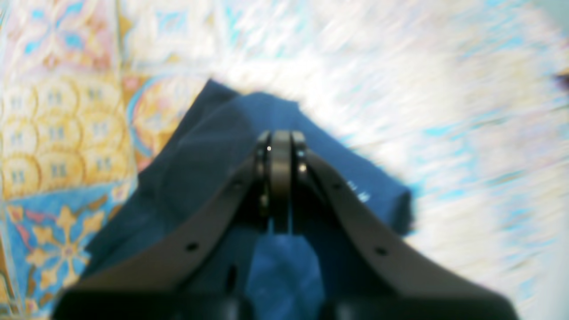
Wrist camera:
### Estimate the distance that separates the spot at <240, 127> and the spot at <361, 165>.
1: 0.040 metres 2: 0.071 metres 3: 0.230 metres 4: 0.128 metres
4

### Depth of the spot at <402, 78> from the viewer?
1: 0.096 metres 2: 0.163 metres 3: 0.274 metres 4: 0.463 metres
3

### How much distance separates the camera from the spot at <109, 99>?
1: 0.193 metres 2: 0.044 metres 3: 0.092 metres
1

